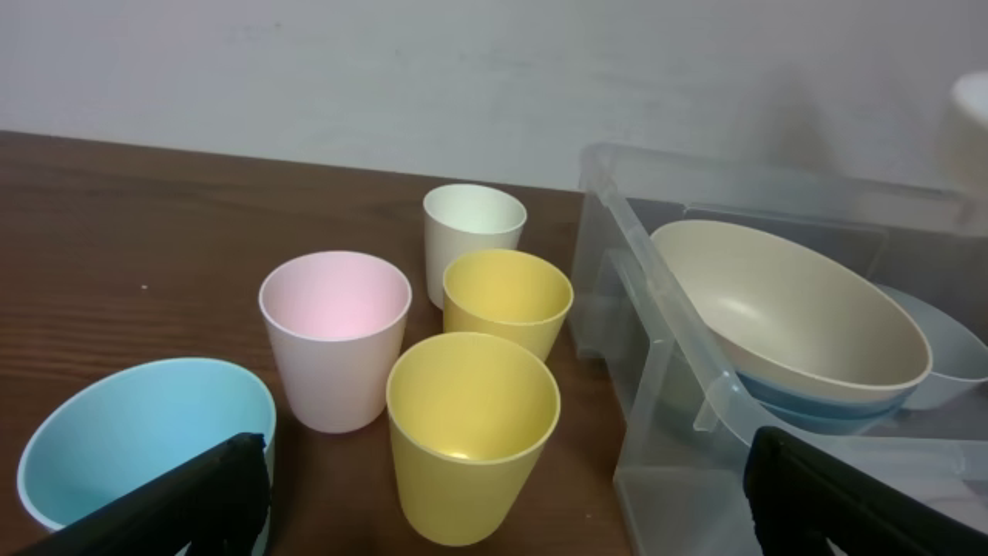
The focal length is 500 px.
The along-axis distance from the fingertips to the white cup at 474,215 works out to 30 cm.
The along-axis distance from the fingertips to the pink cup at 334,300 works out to 19 cm.
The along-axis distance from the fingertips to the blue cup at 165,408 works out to 9 cm.
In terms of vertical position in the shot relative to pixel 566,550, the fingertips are further up.
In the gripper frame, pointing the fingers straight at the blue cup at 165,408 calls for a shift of 14 cm to the left and 7 cm down.
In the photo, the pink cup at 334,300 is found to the left of the gripper.
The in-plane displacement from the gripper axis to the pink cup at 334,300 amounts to 10 cm to the left and 7 cm down.
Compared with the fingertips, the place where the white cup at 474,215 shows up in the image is higher.
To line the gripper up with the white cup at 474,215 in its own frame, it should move 2 cm to the left and 5 cm down.
